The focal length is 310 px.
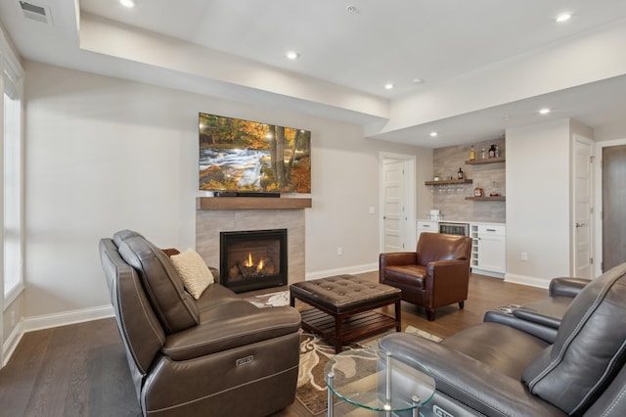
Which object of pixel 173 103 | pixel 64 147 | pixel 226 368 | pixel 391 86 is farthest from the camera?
pixel 391 86

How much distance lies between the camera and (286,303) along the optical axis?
3.67 m

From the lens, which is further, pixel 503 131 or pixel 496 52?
pixel 503 131

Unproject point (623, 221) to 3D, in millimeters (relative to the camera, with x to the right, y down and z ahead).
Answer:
(4857, 207, 4801)

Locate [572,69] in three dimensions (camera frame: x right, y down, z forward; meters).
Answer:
(2.64, -1.41, 3.12)

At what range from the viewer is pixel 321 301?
2.60 meters

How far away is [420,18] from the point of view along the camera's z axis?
2.80 meters

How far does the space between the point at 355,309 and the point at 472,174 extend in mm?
4702

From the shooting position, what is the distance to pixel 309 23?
2883 mm

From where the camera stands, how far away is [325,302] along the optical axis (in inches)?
100

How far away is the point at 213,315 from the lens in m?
1.92

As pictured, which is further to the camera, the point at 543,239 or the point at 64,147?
the point at 543,239

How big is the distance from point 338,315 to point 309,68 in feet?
9.63

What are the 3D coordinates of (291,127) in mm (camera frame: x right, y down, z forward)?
(-314, -1207, 4590)

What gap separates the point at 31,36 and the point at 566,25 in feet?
15.6

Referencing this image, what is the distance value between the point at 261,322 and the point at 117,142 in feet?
9.32

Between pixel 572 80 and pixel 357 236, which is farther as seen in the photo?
pixel 357 236

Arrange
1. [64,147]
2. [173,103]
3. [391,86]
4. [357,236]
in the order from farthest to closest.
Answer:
1. [357,236]
2. [391,86]
3. [173,103]
4. [64,147]

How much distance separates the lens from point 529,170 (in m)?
4.65

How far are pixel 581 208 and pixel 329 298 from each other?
437cm

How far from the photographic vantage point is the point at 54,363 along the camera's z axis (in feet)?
7.60

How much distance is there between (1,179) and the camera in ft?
7.43

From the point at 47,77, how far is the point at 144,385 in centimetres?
320
